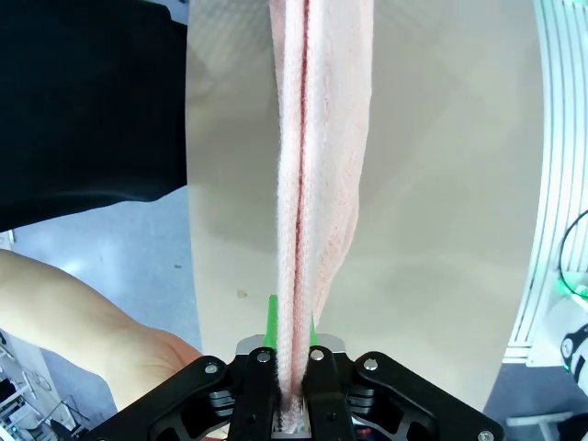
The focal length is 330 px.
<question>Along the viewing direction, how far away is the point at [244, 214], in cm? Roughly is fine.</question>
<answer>I'd say 56 cm.</answer>
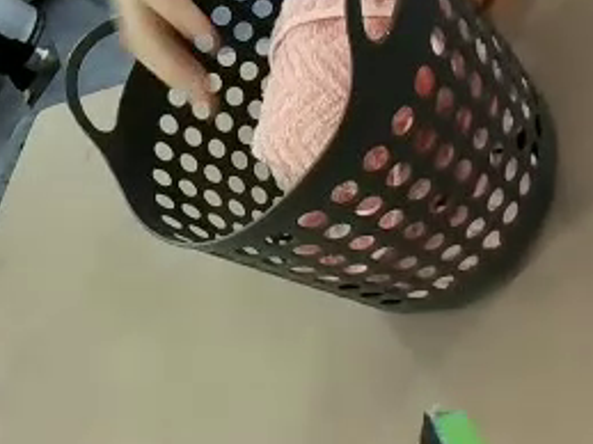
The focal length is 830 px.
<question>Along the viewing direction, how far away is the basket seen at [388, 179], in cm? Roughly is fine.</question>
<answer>I'd say 41 cm.</answer>
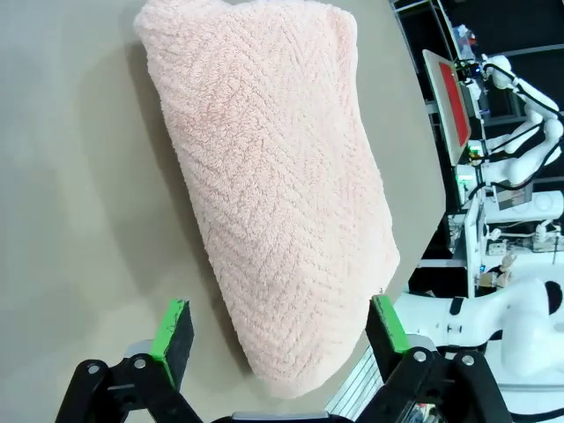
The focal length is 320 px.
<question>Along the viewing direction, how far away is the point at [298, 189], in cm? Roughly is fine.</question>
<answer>I'd say 19 cm.</answer>
